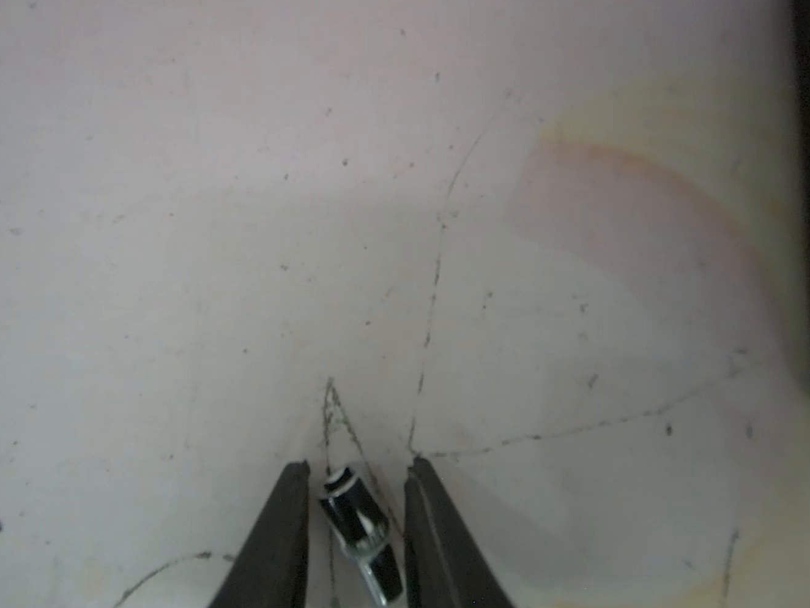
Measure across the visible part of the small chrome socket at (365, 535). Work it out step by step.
True span ≈ 1.2 cm
Opposite edges: (342, 549), (389, 522)
Apparent span = √((389 − 342)² + (549 − 522)²) = 54 px
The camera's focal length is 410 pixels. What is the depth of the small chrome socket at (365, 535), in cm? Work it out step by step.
Depth = focal length × true span / apparent span = 410 × 1.2 / 54 = 9.1 cm
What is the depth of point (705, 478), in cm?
10.0
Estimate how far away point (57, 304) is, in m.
0.102
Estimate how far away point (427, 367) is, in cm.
10.2
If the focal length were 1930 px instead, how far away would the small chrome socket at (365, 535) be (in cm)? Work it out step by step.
Depth = focal length × true span / apparent span = 1930 × 1.2 / 54 = 42.9 cm
